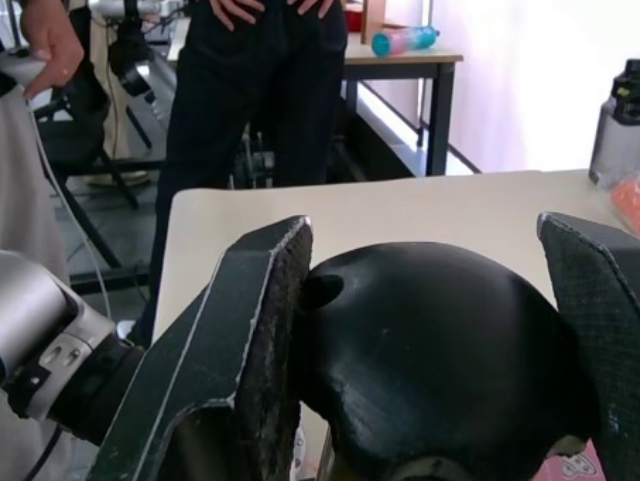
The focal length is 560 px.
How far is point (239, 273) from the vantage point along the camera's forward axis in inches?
2.97

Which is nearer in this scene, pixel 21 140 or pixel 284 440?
pixel 284 440

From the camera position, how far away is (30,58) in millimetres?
830

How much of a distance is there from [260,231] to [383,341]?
2.7 cm

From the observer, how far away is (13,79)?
84.5 centimetres

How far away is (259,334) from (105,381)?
31.5 centimetres

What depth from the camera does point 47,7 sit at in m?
0.842

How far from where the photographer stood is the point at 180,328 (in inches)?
2.72

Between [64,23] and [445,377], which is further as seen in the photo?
[64,23]

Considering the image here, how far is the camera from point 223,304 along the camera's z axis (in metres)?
0.071

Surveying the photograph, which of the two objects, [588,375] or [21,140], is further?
[21,140]

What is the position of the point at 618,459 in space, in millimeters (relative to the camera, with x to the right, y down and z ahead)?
(38, 28, 69)

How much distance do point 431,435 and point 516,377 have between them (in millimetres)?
14

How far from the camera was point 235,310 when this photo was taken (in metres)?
0.070

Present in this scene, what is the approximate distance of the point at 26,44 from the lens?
2.791 ft

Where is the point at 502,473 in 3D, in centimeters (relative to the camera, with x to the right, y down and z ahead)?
(2.1, 2.7, 6.5)

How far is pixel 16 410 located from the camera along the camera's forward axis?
351mm

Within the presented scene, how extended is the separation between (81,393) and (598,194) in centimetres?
78.0

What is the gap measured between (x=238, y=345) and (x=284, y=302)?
1.7 cm

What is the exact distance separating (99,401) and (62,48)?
68.7 centimetres

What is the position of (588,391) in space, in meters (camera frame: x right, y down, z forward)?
(0.037, 0.021, 0.076)
